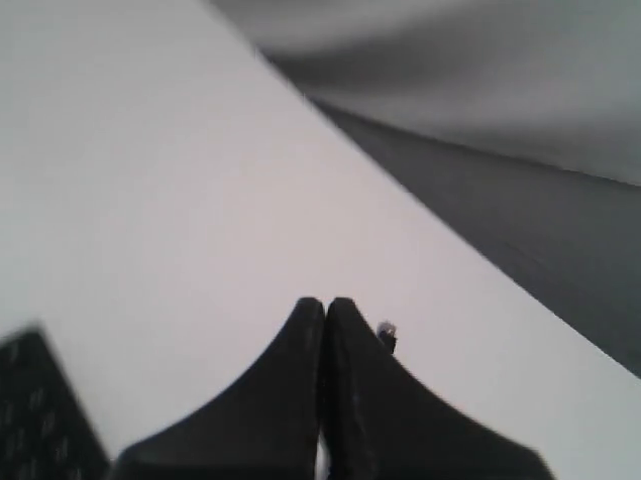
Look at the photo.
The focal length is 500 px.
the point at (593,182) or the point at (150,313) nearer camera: the point at (150,313)
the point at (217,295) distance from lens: 17.0 inches
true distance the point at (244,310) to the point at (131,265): 4.2 inches
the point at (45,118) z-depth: 21.6 inches
